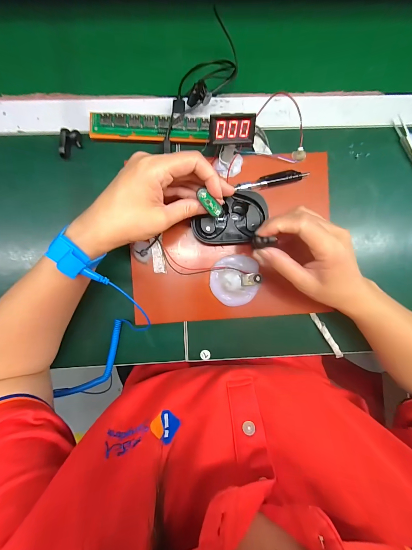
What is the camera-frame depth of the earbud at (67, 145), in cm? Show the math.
Edges: (66, 128), (66, 159)
Actual size across the view ≈ 3.8 cm
Size in the image = 159 - 128 = 31 px
Focal length ≈ 250 px
Distance from the camera = focal length × actual size / size in the image = 250 × 3.8 / 31 = 30.6 cm
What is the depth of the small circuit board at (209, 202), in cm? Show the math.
Edges: (198, 190), (221, 216)
Actual size across the view ≈ 3.5 cm
Size in the image = √((221 - 198)² + (216 - 190)²) = 35 px
Distance from the camera = focal length × actual size / size in the image = 250 × 3.5 / 35 = 25.0 cm
